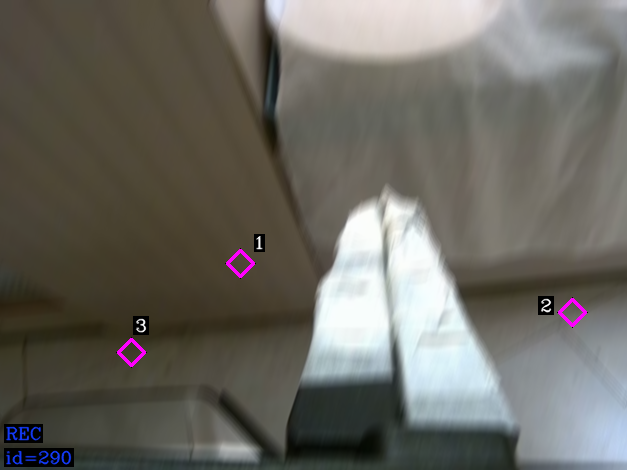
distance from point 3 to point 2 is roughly 31.4 inches
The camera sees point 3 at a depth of 32.0 inches.
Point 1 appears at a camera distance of 23.2 inches.
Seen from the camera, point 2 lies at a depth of 26.2 inches.
